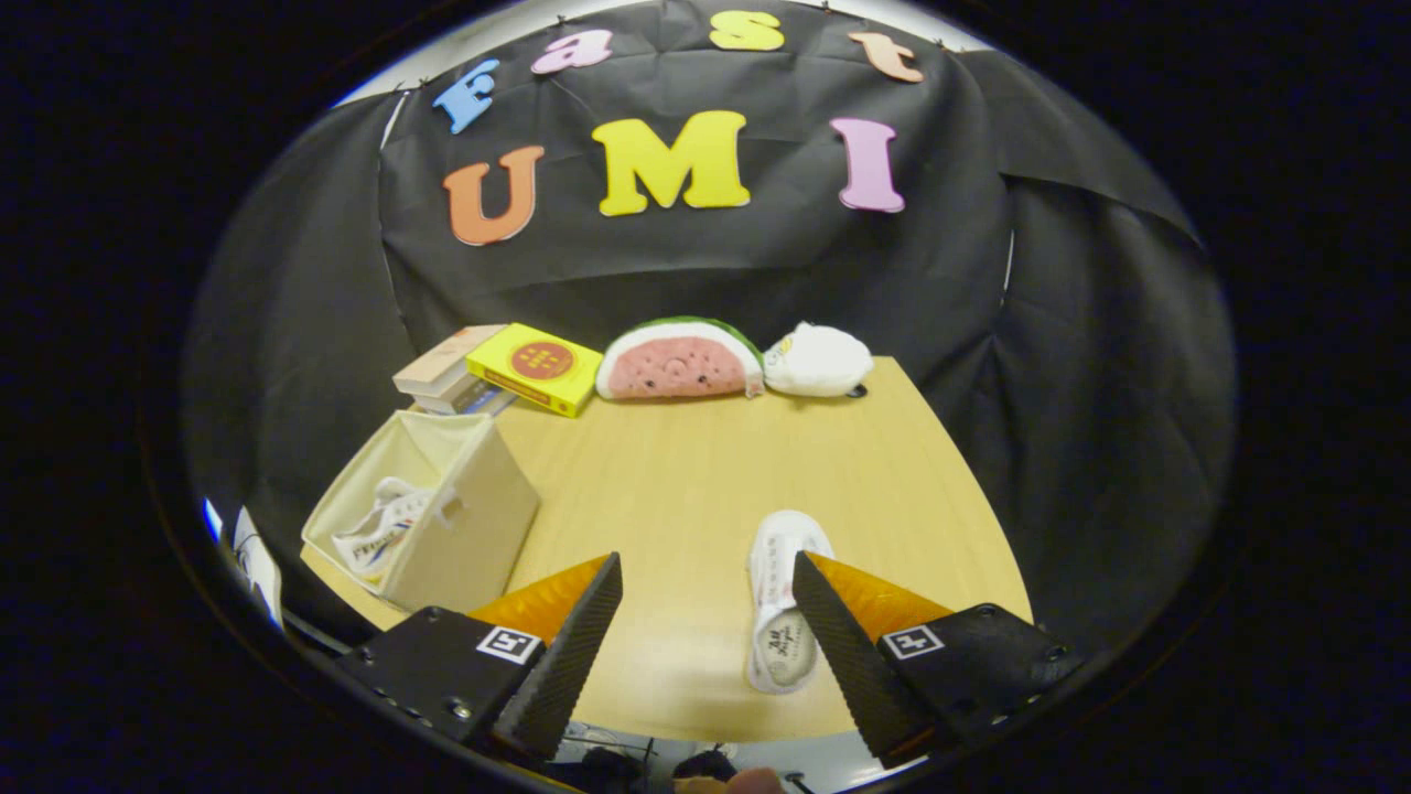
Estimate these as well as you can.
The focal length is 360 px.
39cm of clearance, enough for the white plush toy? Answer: Yes.
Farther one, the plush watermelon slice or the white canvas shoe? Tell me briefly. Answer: The plush watermelon slice is further away.
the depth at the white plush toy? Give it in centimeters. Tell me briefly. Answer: I'd estimate 57.8cm.
